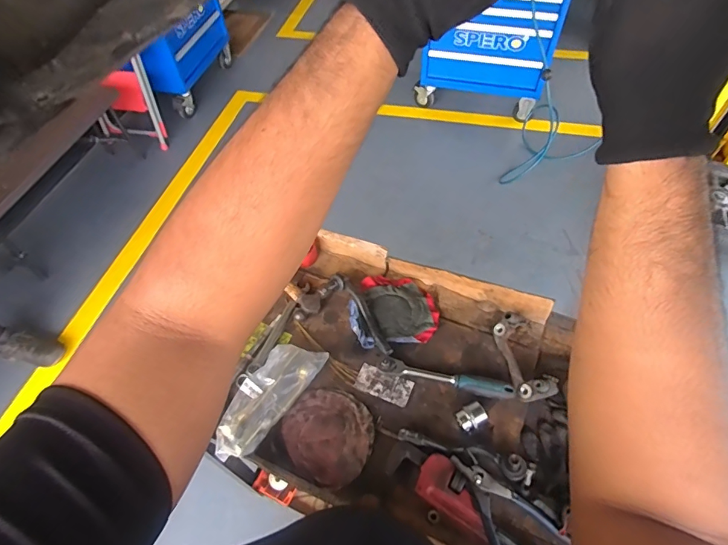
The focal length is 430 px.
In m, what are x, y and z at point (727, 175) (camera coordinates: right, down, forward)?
(1.748, -0.469, 2.077)

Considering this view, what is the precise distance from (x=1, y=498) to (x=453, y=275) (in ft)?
2.468

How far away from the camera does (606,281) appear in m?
0.255

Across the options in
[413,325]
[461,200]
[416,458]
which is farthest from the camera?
[461,200]

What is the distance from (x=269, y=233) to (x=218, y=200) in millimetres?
36

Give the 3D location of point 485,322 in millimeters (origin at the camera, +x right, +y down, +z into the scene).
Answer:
(239, 99, 846)

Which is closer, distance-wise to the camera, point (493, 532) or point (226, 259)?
point (226, 259)

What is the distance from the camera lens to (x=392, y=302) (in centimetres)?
87.1

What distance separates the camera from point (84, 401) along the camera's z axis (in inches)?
9.54

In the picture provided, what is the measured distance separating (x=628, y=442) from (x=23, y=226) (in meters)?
2.734

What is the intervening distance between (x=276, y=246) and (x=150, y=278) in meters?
0.079

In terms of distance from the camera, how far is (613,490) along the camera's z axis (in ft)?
0.888

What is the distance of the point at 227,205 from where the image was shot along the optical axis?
256 mm

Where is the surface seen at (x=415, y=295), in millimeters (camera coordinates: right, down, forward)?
(103, 47, 870)

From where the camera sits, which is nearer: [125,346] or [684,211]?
[684,211]

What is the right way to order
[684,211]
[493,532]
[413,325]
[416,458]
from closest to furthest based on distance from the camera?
[684,211]
[493,532]
[416,458]
[413,325]

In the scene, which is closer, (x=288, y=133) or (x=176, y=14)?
(x=176, y=14)

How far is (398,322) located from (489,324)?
17.9cm

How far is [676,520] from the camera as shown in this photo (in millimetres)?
248

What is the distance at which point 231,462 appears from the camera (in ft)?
4.664

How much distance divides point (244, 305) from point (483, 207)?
1.929m

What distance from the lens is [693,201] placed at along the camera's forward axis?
21.9 cm

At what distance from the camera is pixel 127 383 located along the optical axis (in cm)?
24.5
